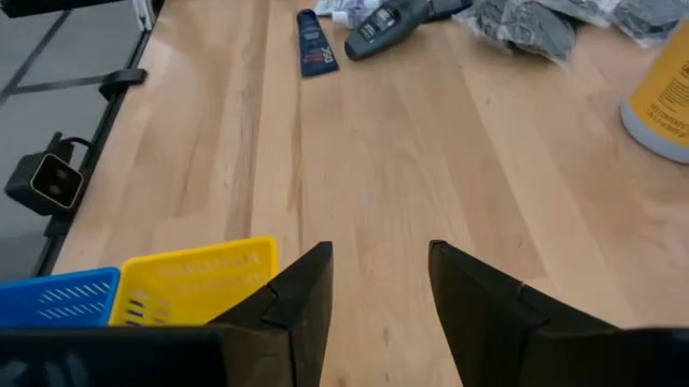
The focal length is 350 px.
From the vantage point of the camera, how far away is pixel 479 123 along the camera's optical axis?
0.353 m

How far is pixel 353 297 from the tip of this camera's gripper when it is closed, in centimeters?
17.1

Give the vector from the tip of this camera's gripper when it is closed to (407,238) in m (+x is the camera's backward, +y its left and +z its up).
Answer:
(-0.183, -0.040, -0.017)

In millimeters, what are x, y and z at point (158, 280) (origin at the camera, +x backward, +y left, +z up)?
(-257, 139, -62)

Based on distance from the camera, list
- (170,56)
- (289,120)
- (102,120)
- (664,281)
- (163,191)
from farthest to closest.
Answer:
(170,56)
(102,120)
(289,120)
(163,191)
(664,281)

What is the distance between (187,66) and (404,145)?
321 mm

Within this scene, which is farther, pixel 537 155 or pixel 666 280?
pixel 537 155

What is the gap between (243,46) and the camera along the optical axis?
0.477 meters

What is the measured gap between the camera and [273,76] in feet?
1.418

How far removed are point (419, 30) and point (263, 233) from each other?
33.3cm

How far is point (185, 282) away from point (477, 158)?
0.273m

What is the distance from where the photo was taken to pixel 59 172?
335 mm

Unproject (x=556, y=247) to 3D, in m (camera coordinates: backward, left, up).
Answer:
(-0.272, -0.164, -0.041)

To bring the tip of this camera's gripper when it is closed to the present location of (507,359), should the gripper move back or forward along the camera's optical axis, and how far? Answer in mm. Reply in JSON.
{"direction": "back", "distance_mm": 45}

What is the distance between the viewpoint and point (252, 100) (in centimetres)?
41.2

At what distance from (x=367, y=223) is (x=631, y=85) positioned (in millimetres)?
314

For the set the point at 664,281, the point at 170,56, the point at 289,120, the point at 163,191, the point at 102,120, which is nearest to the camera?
the point at 664,281

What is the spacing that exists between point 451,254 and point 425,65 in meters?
0.366

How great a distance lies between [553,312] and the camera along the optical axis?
6.2 cm

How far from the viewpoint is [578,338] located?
46 millimetres

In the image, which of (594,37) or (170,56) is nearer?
(594,37)

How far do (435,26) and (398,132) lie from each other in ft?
0.635

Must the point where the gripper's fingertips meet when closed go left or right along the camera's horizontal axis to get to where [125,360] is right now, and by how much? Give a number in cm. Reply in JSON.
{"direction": "left", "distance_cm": 3.3}

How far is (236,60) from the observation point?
0.460m

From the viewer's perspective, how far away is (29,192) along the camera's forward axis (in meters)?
0.309

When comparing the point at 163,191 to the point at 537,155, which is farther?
the point at 163,191

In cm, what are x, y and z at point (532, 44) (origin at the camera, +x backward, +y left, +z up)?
(-37.5, -20.1, 16.4)
